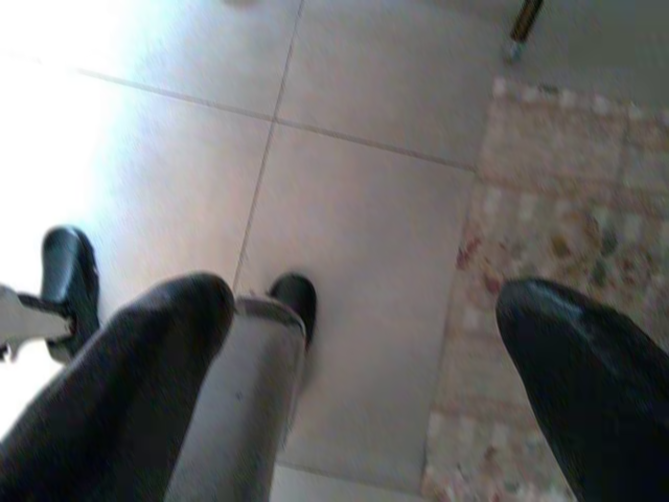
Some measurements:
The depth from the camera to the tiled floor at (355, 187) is 605 mm.
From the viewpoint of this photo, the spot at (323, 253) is 609 mm away.
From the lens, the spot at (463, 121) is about 604 mm away.
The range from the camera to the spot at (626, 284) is 613 mm.
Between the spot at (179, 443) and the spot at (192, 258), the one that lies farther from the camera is the spot at (192, 258).
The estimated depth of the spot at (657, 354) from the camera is 65 mm.
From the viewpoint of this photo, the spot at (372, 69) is 597 mm away.
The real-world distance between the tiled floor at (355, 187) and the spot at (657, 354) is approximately 550 mm.
